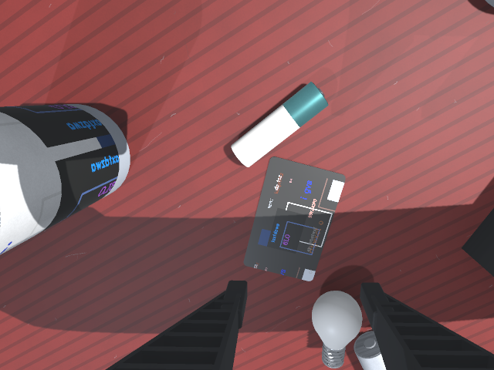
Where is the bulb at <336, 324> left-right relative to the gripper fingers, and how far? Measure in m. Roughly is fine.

right: 0.03 m

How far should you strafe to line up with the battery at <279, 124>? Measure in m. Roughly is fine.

left: 0.01 m

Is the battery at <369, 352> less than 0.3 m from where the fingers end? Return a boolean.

true

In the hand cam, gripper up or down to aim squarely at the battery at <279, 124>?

up

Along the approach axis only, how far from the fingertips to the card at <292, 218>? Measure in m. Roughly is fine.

0.10 m

